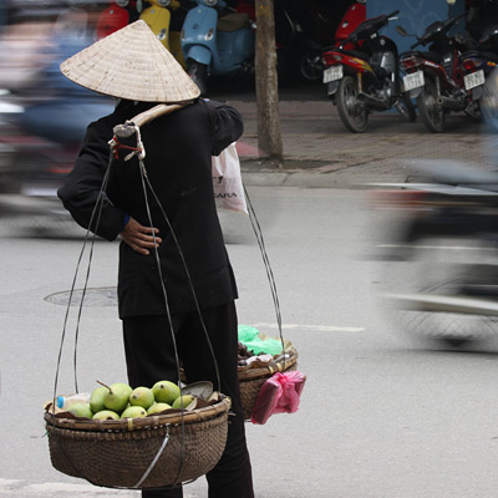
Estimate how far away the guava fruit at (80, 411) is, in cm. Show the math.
Edges: (68, 410), (92, 413)
Actual size ≈ 7.0 cm
Apparent size = √((92 - 68)² + (413 - 410)²) = 24 px
Focal length ≈ 2540 px
Distance = focal length · actual size / apparent size = 2540 · 7.0 / 24 = 740.8 cm
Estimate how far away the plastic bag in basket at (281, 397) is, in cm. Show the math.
Edges: (251, 422), (305, 375)
Actual size ≈ 23.3 cm
Apparent size = √((305 - 251)² + (422 - 375)²) = 72 px
Distance = focal length · actual size / apparent size = 2540 · 23.3 / 72 = 822.0 cm
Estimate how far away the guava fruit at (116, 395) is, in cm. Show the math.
Edges: (121, 382), (112, 411)
Actual size ≈ 8.3 cm
Apparent size = √((121 - 112)² + (411 - 382)²) = 30 px
Distance = focal length · actual size / apparent size = 2540 · 8.3 / 30 = 702.7 cm
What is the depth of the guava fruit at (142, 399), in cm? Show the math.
Edges: (129, 398), (154, 398)
Actual size ≈ 7.3 cm
Apparent size = 154 - 129 = 25 px
Distance = focal length · actual size / apparent size = 2540 · 7.3 / 25 = 741.7 cm
